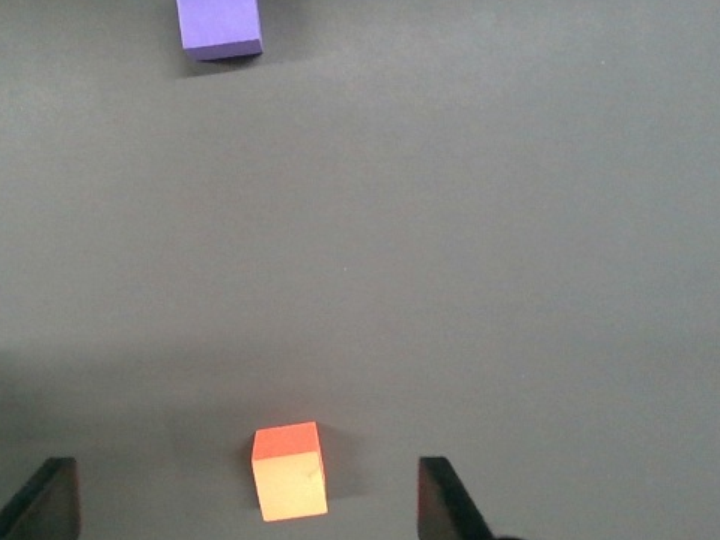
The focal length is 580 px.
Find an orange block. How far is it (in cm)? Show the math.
Position in the image: (286, 456)
Edges: (282, 427), (294, 516)
Size in the image = sqrt((294 - 282)**2 + (516 - 427)**2) = 90 px
Actual size ~ 8.2 cm
Distance from the camera = focal length * actual size / size in the image = 580 * 8.2 / 90 = 52.8 cm
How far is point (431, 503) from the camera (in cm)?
13.6
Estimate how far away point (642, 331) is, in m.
0.55
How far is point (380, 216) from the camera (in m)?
0.54
